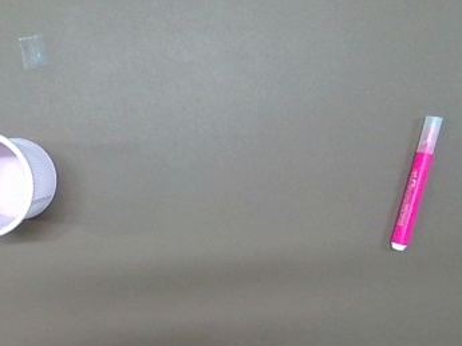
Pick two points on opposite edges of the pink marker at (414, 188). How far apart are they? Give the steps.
True size ≈ 13.2 cm
Edges: (397, 250), (434, 117)
Size in the image = √((434 − 397)² + (250 − 117)²) = 138 px
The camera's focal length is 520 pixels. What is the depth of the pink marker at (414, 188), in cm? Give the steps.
Distance from the camera = focal length × true size ÷ size in the image = 520 × 13.2 ÷ 138 = 49.7 cm
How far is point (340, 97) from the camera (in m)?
0.50
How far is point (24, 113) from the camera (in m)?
0.52
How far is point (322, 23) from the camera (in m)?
0.49
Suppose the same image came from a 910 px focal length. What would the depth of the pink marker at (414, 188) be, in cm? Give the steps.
Distance from the camera = focal length × true size ÷ size in the image = 910 × 13.2 ÷ 138 = 87.0 cm
